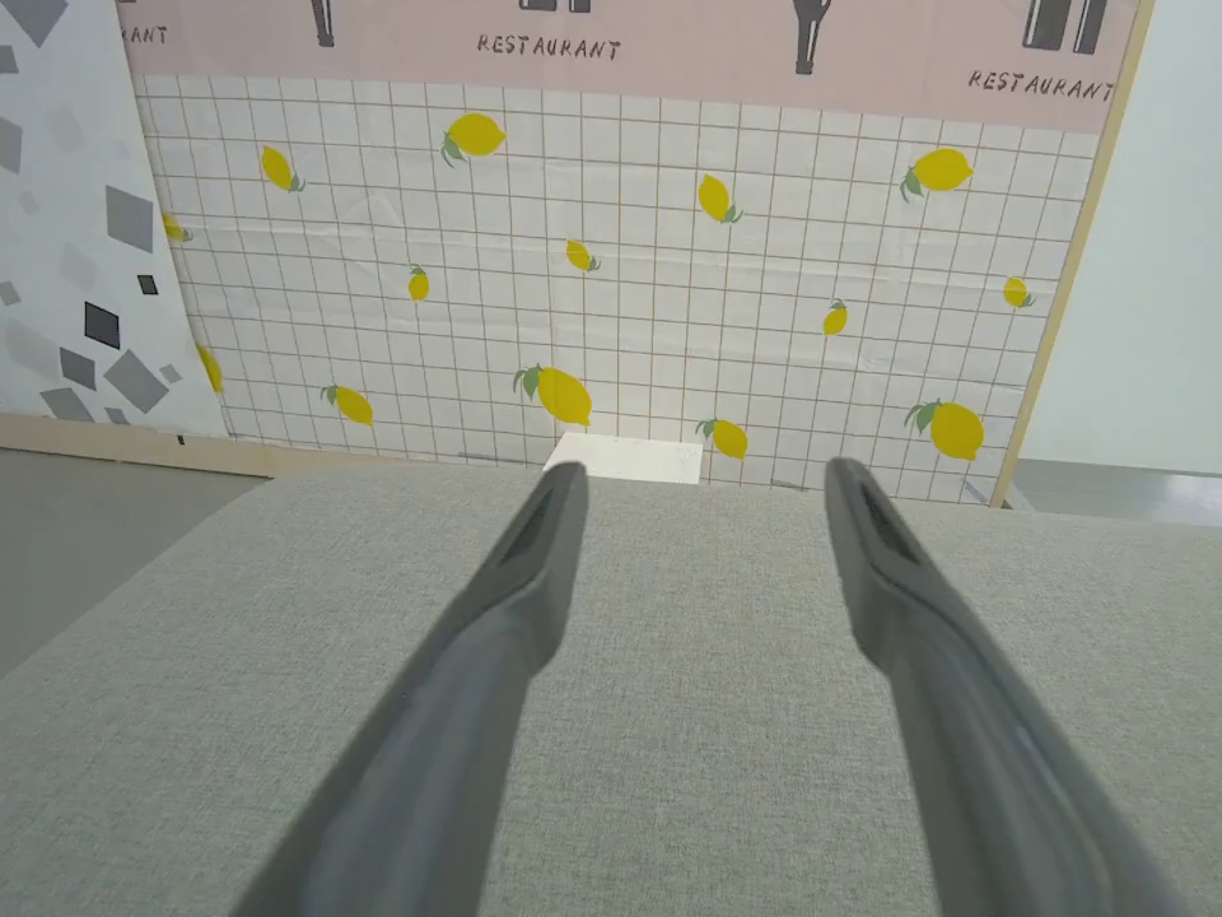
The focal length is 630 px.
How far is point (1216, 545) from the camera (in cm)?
40.8
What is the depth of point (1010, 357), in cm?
87.1
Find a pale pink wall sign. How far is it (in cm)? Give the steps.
Position in the image: (1003, 61)
Opposite edges: (133, 66), (1119, 66)
Size in pixels = 1119 − 133 = 986 px
Actual size ≈ 123.4 cm
Depth = focal length × actual size ÷ size in pixels = 630 × 123.4 ÷ 986 = 78.8 cm
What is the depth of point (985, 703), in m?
0.072
